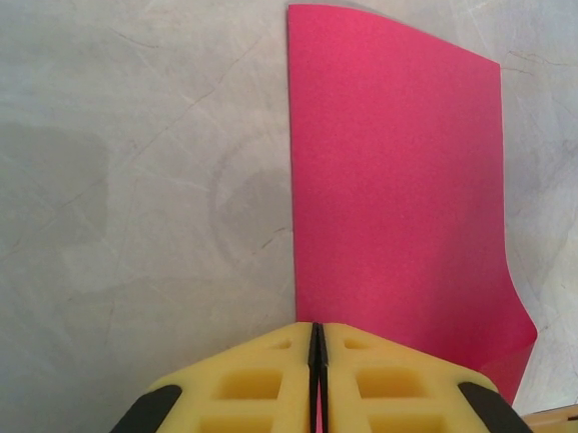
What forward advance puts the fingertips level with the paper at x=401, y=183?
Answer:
0.036 meters
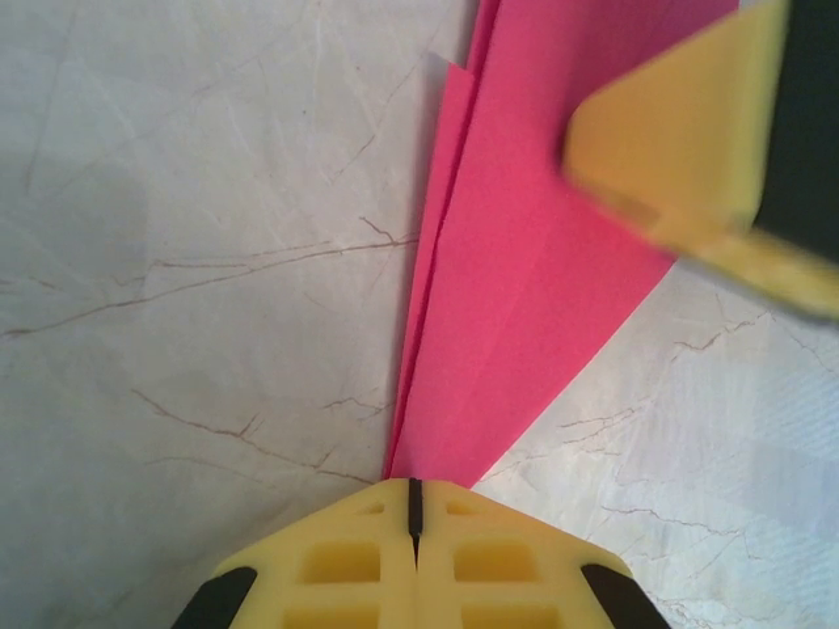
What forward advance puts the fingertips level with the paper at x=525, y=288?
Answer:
0.031 meters
